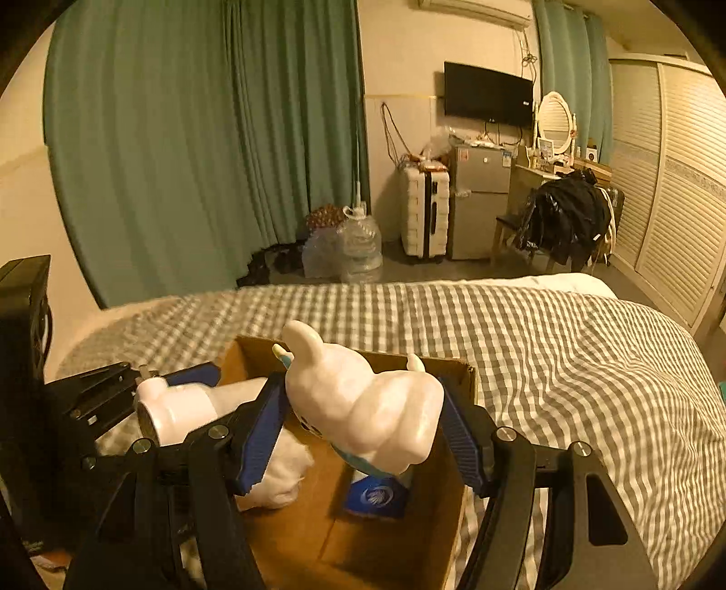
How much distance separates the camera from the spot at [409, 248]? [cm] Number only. 177.2
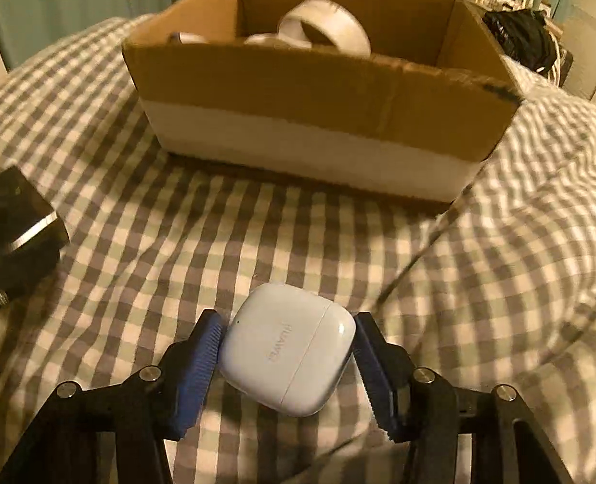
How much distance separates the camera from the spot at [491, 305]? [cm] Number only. 12.2
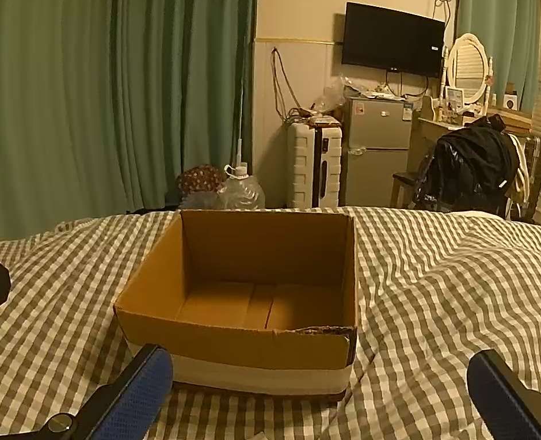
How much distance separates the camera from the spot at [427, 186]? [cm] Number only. 137.7
